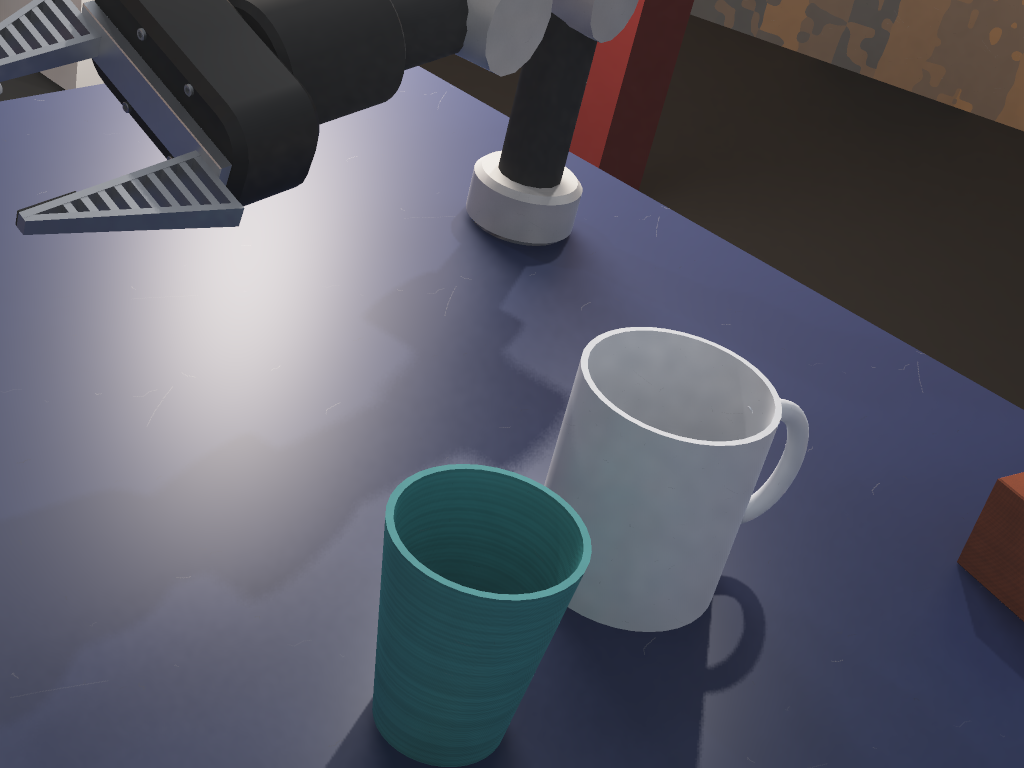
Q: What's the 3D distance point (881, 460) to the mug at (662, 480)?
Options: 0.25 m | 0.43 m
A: 0.25 m
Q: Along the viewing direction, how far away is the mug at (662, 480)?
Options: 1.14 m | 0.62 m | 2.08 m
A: 0.62 m
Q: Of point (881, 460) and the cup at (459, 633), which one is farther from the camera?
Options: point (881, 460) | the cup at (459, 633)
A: point (881, 460)
